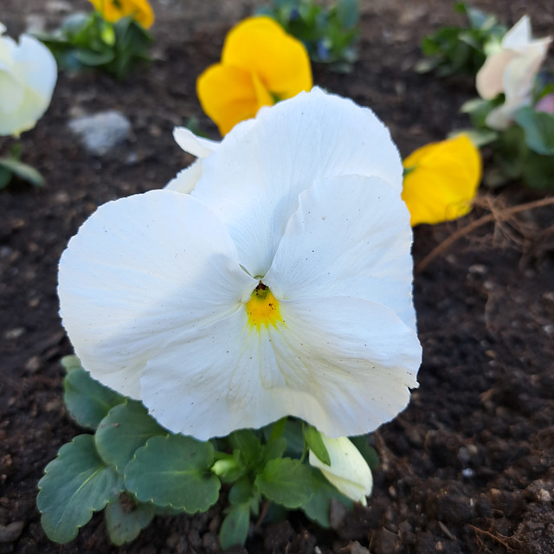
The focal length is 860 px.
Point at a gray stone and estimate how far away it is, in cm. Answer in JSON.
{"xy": [101, 131], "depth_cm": 40.7}
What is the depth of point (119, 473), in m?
0.22
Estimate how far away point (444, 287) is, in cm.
33.8
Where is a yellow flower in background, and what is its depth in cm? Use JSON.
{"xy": [253, 73], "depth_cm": 33.4}
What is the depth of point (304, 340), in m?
0.19
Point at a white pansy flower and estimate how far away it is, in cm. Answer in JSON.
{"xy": [256, 281], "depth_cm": 18.4}
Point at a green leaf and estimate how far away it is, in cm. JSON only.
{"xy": [75, 488], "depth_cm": 21.4}
